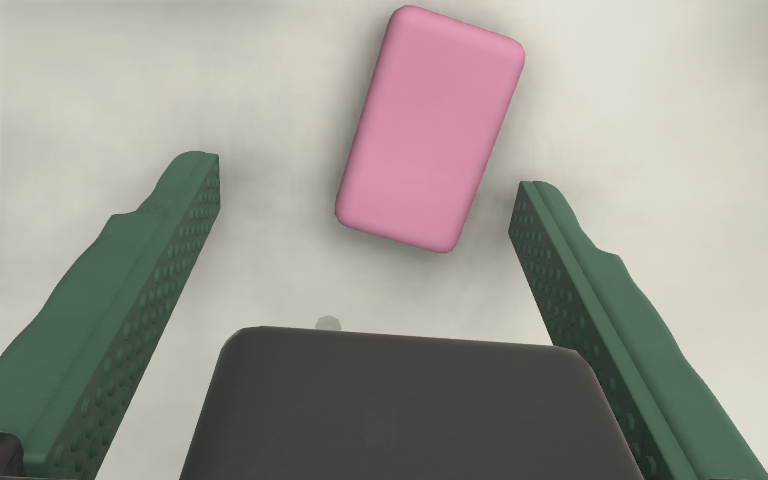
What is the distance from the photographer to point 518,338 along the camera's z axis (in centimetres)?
19.7

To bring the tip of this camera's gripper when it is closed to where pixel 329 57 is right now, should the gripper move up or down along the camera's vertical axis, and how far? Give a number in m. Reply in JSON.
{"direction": "up", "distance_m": 0.037}

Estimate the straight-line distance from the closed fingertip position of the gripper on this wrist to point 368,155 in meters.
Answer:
0.014

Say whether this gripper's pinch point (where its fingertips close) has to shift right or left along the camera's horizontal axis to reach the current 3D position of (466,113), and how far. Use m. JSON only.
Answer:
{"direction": "right", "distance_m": 0.025}

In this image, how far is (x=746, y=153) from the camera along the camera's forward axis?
7.02 inches

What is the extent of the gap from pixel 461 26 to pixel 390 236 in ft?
0.186

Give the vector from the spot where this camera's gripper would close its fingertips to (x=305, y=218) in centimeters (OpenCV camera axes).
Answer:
(-1.9, 0.6, 1.3)

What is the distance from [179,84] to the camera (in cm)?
16.7

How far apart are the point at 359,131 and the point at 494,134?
1.38 inches

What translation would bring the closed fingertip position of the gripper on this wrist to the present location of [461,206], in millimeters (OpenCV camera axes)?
(25, 4, -6)

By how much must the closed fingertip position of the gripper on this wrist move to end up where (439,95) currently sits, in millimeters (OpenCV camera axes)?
(18, -24, -16)

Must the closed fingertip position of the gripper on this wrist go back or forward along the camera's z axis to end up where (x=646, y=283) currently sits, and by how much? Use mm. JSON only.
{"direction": "forward", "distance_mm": 23}

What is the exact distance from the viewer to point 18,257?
182 mm

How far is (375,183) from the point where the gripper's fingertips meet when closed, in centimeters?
0.9

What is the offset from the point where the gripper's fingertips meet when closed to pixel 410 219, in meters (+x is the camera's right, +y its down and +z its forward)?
(0.011, 0.007, -0.005)

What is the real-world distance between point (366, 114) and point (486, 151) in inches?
1.28

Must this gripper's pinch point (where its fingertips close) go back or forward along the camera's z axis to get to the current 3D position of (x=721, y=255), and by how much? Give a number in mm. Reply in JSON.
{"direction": "forward", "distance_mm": 21}

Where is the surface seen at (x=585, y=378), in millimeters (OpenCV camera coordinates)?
(16, 11, 49)

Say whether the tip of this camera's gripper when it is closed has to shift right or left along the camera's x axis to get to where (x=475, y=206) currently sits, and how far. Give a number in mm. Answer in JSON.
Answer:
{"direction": "right", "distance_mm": 31}

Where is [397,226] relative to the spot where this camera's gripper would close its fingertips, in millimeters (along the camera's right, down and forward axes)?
(8, 9, -5)
